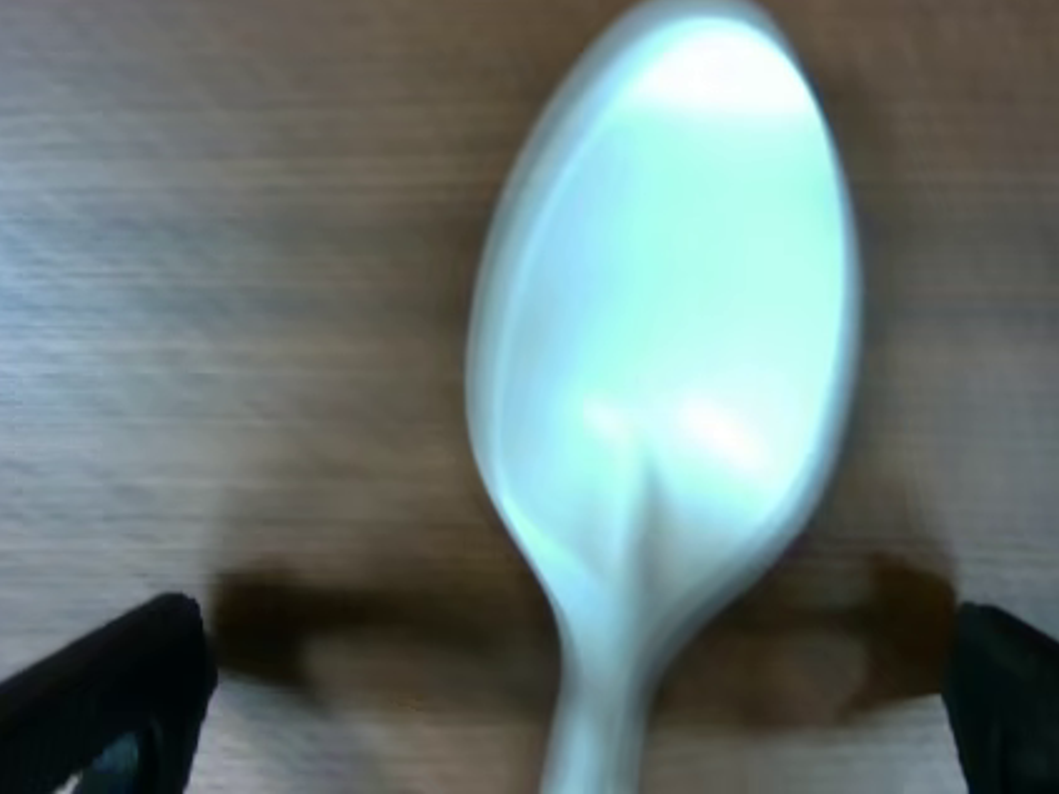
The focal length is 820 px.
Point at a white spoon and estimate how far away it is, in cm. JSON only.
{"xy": [669, 281], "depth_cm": 9.0}
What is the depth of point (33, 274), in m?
0.098
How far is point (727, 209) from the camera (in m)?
0.090
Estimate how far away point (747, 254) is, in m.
0.090
